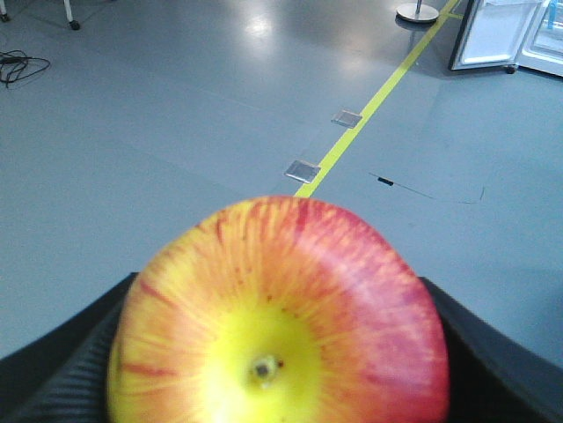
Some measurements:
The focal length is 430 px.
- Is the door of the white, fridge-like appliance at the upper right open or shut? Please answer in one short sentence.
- The door is open.
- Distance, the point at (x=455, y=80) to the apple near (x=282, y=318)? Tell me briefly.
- Estimated: 2.53 meters.
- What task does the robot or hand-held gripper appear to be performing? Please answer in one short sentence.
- The gripper appears to be holding or grasping an apple.
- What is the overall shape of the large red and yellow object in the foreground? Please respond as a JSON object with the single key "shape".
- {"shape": "round"}
